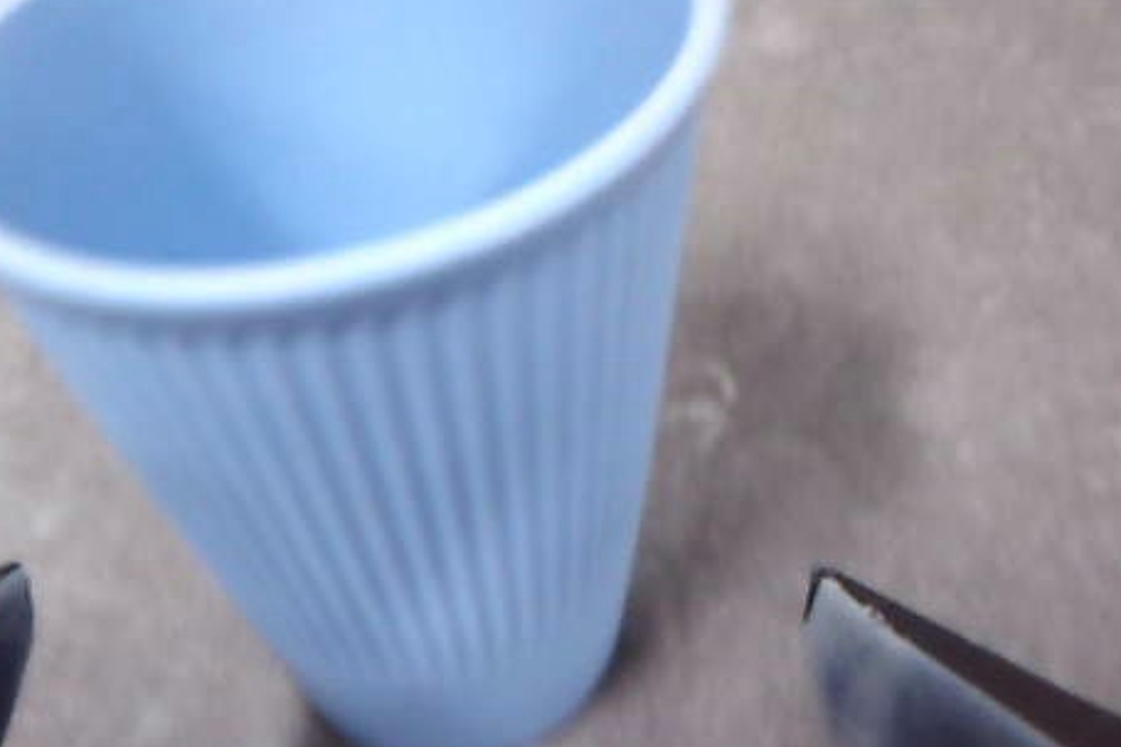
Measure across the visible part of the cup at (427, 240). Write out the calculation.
True span ≈ 7.5 cm
Opposite edges: (139, 472), (727, 0)
Apparent span = √((727 - 139)² + (472 - 0)²) = 754 px
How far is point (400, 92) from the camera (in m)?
0.157
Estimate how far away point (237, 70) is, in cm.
15.1
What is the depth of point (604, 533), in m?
0.138
